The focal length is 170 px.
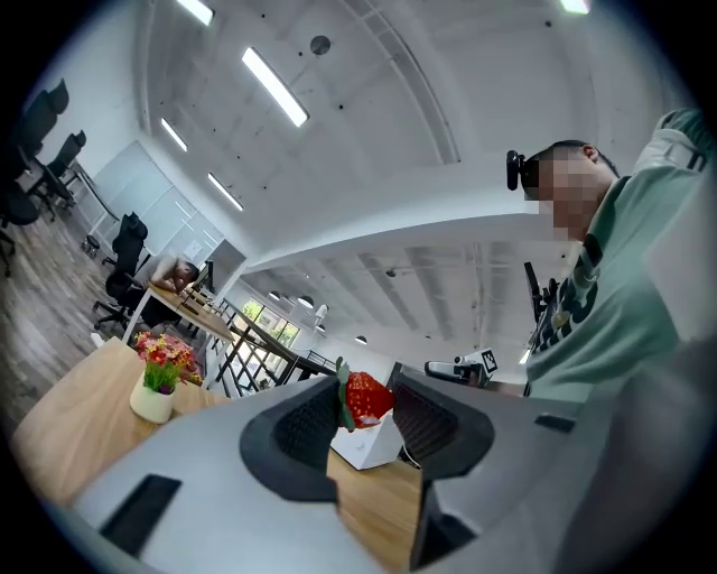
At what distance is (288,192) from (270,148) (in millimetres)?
1056

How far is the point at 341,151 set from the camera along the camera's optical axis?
7.305ft

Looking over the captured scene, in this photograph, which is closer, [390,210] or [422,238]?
[422,238]

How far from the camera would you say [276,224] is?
4648 millimetres

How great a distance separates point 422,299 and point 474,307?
1634mm

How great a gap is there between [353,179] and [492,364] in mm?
3078

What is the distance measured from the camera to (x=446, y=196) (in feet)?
4.047

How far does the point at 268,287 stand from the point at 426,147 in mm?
7972

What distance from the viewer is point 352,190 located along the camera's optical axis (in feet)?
9.093

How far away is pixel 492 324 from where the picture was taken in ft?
12.310

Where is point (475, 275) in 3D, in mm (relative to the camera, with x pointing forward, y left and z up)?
(2675, -2032, 260)

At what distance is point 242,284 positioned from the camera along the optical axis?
6.703 m

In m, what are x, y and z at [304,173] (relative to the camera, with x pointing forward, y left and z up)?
(2.850, 1.118, 2.293)

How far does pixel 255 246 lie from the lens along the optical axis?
467.5 cm

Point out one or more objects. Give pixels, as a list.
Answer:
- strawberry [369, 398]

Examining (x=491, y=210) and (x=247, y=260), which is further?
(x=247, y=260)

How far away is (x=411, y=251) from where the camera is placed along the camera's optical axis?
3.285 metres

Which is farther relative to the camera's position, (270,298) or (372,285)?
(270,298)
